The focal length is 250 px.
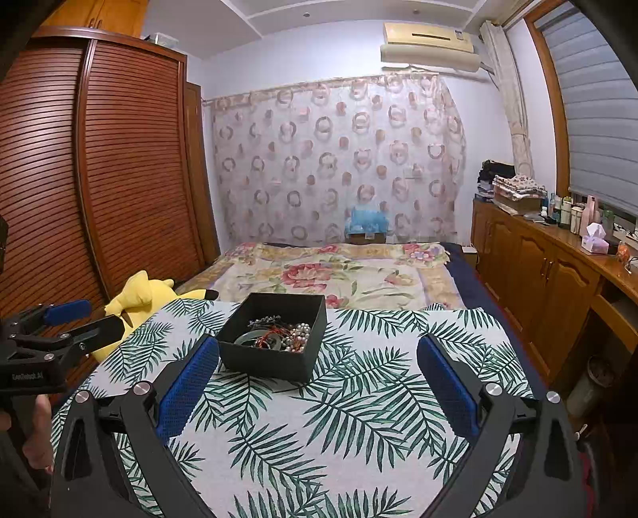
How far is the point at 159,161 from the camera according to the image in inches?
39.58

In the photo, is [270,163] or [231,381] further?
[270,163]

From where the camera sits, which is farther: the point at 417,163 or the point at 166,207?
the point at 417,163

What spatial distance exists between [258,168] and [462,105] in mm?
1967

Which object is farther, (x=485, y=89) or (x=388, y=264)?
(x=485, y=89)

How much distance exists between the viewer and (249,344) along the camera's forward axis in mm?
352

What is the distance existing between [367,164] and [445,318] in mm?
1866

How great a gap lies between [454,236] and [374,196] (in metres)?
0.821

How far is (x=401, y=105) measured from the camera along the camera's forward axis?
1653mm

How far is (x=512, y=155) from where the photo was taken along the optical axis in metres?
1.489

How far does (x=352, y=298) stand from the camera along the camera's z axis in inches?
39.46

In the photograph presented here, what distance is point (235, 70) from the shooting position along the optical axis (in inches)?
68.74

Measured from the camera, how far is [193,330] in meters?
0.406

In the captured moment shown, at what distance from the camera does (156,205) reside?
40.55 inches

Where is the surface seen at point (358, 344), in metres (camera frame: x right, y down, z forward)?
(0.059, 0.112, 0.347)

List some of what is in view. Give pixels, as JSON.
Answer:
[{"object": "wooden wardrobe", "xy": [99, 167]}, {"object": "wooden cabinet", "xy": [550, 270]}]

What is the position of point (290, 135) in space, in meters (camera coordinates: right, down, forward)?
(-0.242, -1.181, 1.937)

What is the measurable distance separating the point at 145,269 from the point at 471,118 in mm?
2612
